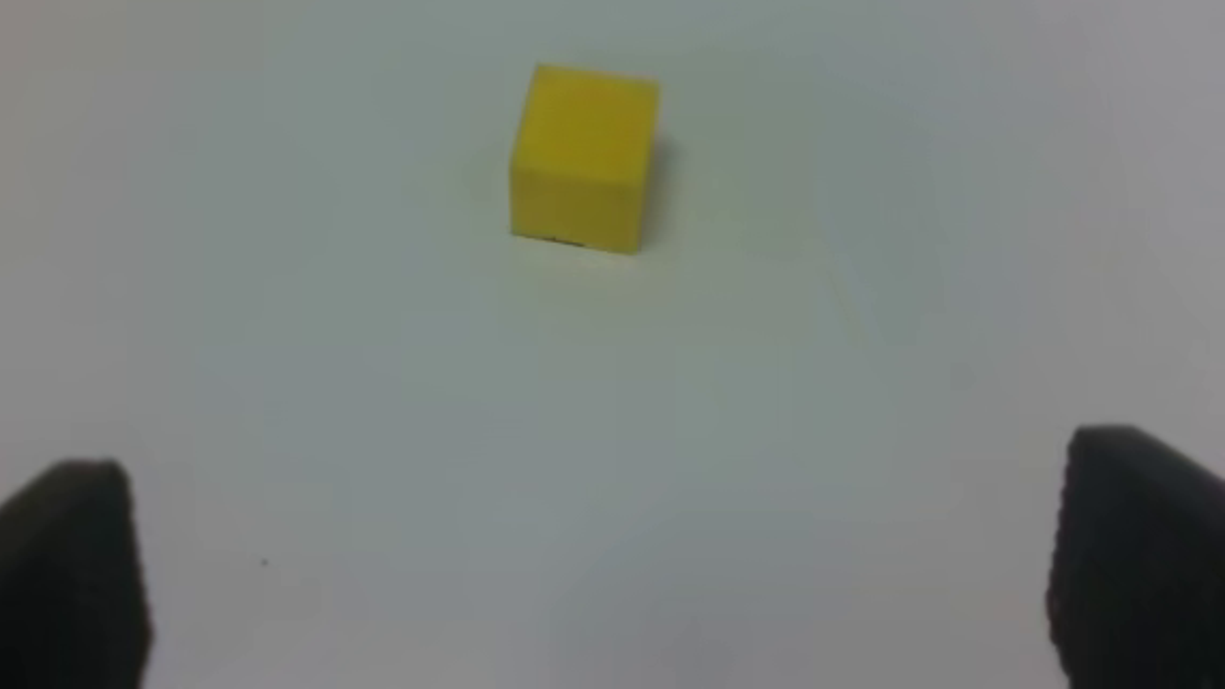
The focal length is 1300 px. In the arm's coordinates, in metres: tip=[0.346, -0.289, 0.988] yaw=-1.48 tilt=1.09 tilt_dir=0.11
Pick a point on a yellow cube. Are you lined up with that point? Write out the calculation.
Yellow cube: at (584, 147)
Where the gripper would land, going straight down: below the image
Gap right in the image ≈ 0.011 m
Gap up in the image ≈ 0.202 m
Image right, in the arm's axes = (cos(yaw), sin(yaw)) = (cos(-1.48), sin(-1.48)) = (0.091, -0.996)
Image up, in the arm's axes = (-sin(yaw), cos(yaw)) = (0.996, 0.091)
Move = gap right · image right + gap up · image up = 0.011 · (0.091, -0.996) + 0.202 · (0.996, 0.091) = (0.202, 0.007) m
New position = tip + move = (0.346, -0.289) + (0.202, 0.007) = (0.548, -0.282) m
Distance to move = √(0.202² + 0.007²) = 0.202 m
Lined up (within 0.02 m)? 0.202 ≥ 0.02, so no
